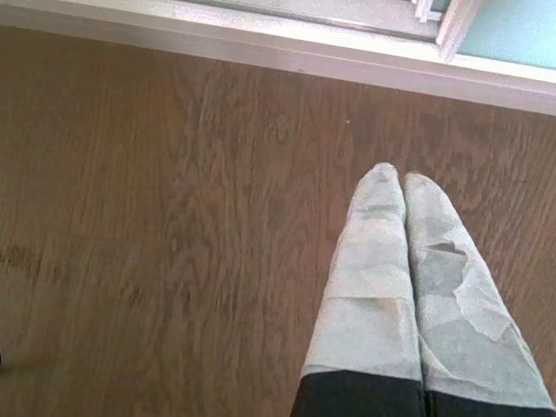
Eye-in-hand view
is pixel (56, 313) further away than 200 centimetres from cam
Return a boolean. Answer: false
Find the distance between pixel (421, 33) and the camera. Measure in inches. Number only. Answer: 22.2
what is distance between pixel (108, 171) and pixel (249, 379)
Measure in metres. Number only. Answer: 0.275
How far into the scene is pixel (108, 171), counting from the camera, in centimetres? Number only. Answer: 64.5
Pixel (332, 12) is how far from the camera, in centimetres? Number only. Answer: 57.5
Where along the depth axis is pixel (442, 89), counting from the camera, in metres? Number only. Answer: 0.606
